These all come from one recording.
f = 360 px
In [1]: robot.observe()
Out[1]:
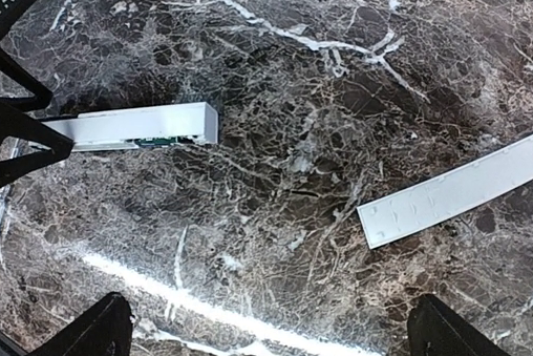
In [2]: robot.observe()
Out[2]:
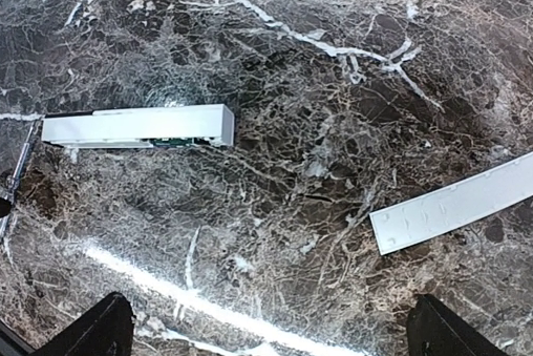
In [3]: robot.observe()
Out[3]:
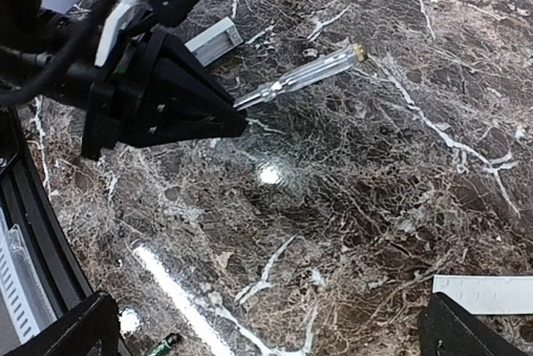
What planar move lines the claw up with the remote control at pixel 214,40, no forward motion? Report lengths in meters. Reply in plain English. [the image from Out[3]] Roughly 0.062 m left and 0.015 m up.
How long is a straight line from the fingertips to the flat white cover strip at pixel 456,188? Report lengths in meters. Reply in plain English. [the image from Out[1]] Approximately 0.172 m.
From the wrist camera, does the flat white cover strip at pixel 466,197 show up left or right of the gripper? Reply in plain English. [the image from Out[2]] Pretty sure it's right.
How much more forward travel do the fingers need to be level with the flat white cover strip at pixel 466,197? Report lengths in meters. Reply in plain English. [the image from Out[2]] Roughly 0.113 m ahead of the tips.
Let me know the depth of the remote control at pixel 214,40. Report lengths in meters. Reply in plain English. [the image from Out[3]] Close to 0.388 m.
